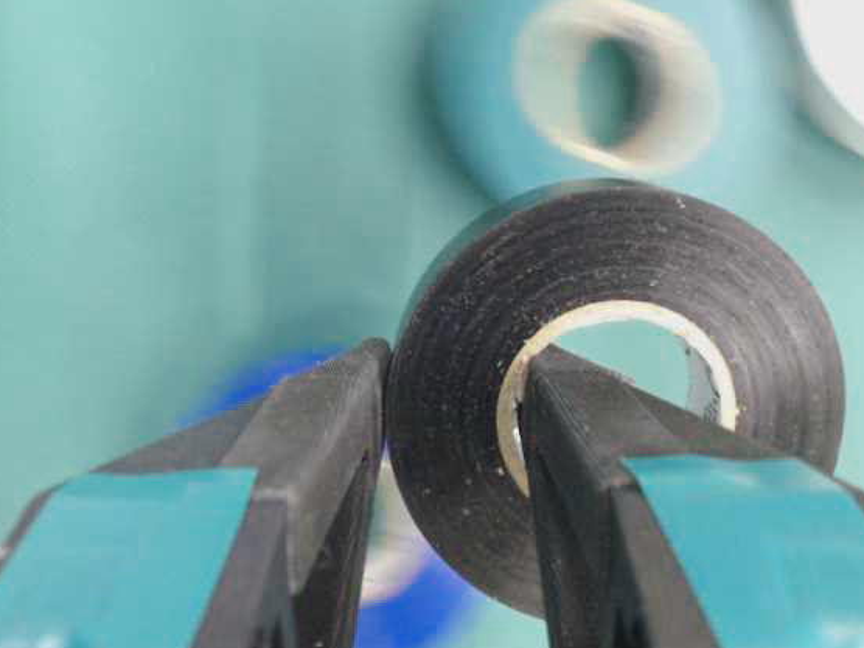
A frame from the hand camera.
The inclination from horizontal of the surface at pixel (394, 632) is 5 deg.
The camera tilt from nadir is 8 deg.
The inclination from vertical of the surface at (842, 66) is 86 deg.
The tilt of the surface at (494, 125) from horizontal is 3 deg.
